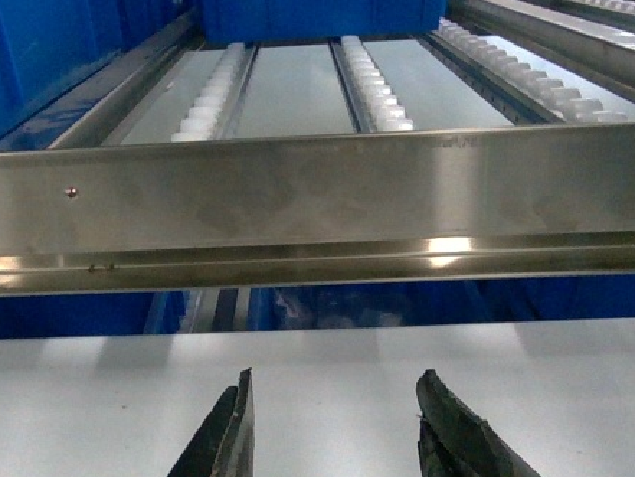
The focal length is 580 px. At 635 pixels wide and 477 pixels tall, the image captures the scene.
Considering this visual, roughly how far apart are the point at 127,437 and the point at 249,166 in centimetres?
19.8

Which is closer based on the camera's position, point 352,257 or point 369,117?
point 352,257

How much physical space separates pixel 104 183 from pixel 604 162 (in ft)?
0.935

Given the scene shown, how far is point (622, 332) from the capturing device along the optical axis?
0.446 meters

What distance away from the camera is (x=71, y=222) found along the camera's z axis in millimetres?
345

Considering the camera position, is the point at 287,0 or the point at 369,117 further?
the point at 287,0

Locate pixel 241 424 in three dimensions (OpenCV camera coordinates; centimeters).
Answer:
(-1.1, 2.7, 8.3)

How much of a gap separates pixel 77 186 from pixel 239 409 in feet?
0.932

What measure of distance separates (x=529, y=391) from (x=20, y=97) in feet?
1.432

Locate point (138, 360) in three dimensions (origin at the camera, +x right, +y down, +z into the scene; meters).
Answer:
(-0.135, 0.092, 0.427)

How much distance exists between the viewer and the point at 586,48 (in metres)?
0.627

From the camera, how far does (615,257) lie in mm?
376

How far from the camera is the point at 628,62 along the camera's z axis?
1.795ft

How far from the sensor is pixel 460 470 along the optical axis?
7.7 centimetres

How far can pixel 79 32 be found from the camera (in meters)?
0.585

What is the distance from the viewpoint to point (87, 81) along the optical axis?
539mm

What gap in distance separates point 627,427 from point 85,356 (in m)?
0.381

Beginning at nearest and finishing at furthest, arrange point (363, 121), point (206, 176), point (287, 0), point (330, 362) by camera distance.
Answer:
point (206, 176), point (330, 362), point (363, 121), point (287, 0)

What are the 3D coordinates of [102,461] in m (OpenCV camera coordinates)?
(-0.138, 0.144, 0.358)

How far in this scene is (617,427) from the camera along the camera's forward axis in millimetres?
378

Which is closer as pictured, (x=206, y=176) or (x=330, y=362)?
(x=206, y=176)

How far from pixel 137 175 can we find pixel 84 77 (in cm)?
31.8

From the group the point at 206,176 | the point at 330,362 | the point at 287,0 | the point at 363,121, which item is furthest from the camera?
the point at 287,0
